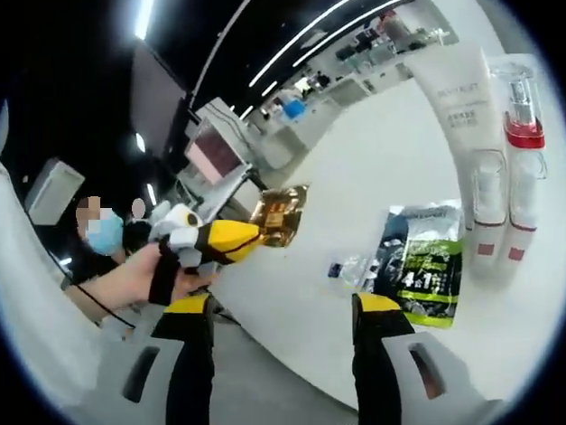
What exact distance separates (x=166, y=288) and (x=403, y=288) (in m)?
0.283

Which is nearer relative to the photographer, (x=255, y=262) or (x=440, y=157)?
(x=440, y=157)

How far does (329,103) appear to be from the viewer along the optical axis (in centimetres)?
231.3

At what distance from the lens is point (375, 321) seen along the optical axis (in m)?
0.071

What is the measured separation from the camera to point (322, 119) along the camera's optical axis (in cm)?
252.5

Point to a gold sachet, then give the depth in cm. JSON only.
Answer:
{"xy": [280, 212], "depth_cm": 16.9}

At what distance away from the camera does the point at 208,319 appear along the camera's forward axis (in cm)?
8.3

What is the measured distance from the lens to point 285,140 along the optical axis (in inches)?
136.36

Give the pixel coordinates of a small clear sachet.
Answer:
[352, 267]

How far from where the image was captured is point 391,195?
280 mm

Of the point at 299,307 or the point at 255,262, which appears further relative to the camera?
the point at 255,262

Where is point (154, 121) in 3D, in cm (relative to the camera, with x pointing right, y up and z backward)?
(-52.4, 37.3, -59.0)

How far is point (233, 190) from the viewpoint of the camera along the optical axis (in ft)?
1.986

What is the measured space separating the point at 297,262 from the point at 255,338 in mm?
152

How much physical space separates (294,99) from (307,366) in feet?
11.086

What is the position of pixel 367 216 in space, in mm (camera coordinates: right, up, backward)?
(137, -6, -289)

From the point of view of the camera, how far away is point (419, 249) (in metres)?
0.179

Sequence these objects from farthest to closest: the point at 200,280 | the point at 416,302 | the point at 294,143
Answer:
the point at 294,143 → the point at 200,280 → the point at 416,302

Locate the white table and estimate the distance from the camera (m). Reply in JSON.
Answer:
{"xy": [357, 176], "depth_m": 0.397}

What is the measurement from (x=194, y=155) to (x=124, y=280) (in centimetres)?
71.8
